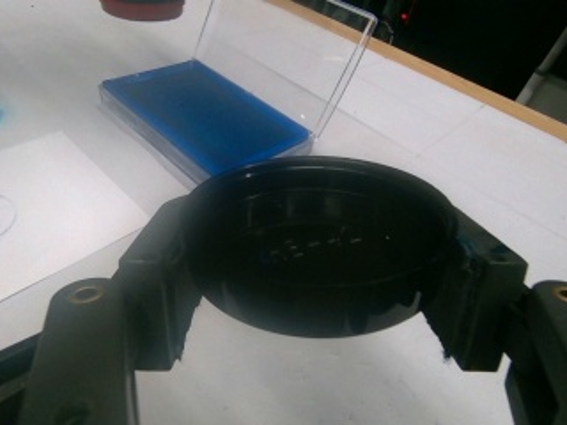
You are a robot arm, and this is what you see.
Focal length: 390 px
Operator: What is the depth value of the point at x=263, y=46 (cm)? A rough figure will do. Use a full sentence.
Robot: Measured from the camera, the point at x=263, y=46 is 29 centimetres away.
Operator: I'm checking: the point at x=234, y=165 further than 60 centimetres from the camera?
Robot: No.
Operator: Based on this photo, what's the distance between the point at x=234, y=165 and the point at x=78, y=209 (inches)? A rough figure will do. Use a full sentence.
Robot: The direct distance between the point at x=234, y=165 and the point at x=78, y=209 works out to 4 inches.
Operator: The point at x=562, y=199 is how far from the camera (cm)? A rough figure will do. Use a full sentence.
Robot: The distance between the lens and the point at x=562, y=199 is 29 centimetres.
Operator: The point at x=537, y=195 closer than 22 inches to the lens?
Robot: Yes.
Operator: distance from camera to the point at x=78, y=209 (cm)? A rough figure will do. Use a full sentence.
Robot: The point at x=78, y=209 appears at a camera distance of 20 centimetres.
